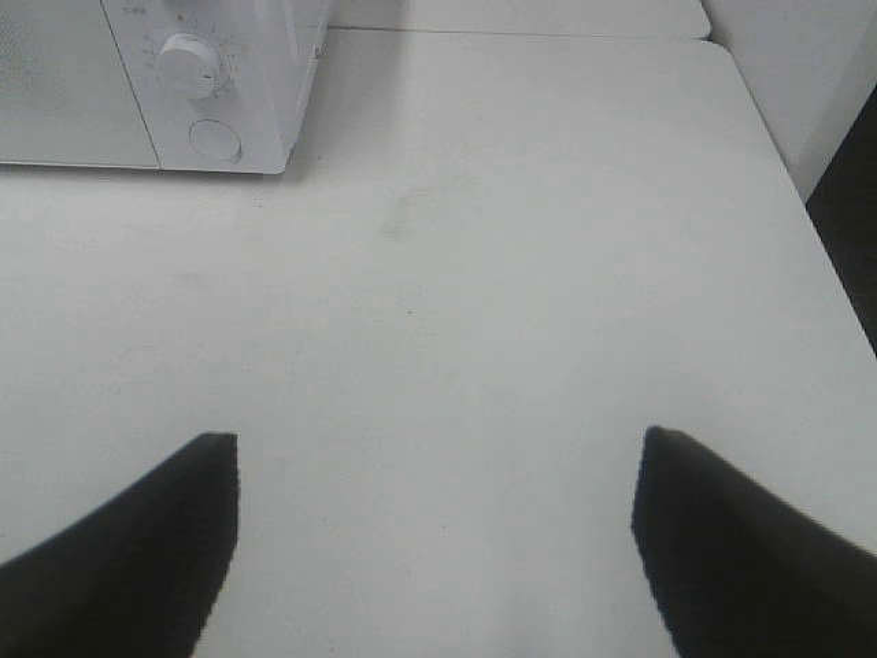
Say someone nudges the round button at (214, 140) straight toward the middle of the picture. Would it slide left or right?
right
Going by the picture, should the microwave at (196, 85) be shifted right or left to make it more off-centre?
left
In standard image coordinates, is the x value of the microwave at (196, 85) less than half the image width?
yes
